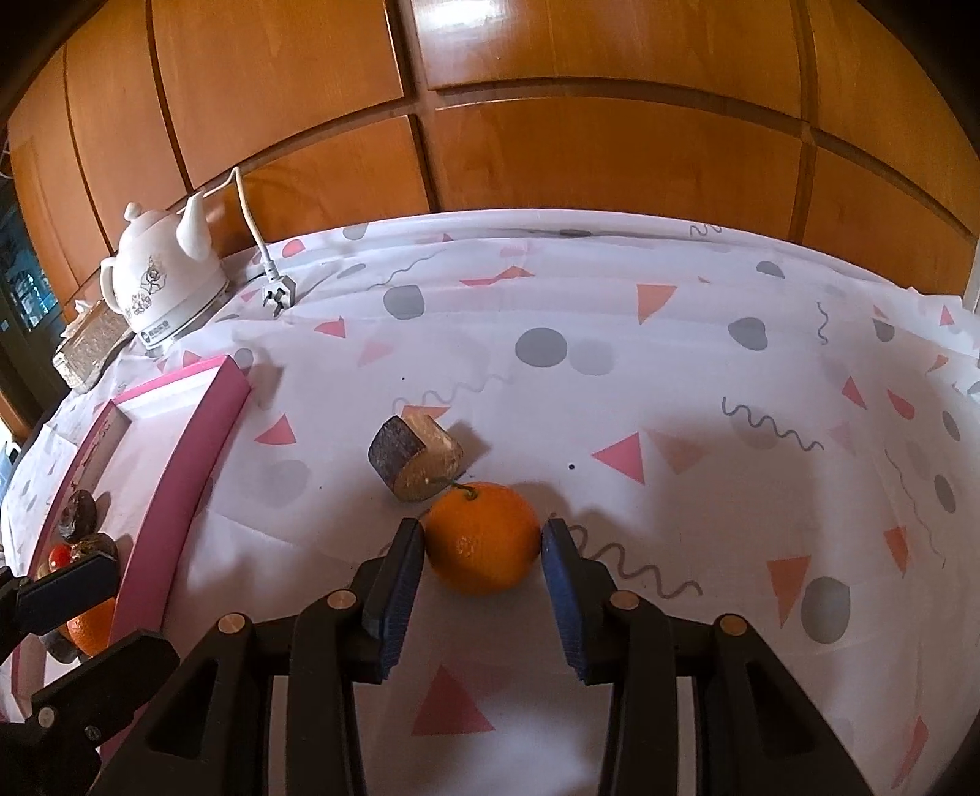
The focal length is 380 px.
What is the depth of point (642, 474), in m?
0.155
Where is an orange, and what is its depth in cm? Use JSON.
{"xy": [482, 537], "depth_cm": 11.1}
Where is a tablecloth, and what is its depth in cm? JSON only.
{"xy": [674, 368], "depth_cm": 19.4}
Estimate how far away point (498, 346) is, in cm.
22.3
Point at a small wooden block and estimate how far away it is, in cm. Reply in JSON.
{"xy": [417, 457], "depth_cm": 14.0}
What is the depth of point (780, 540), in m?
0.119
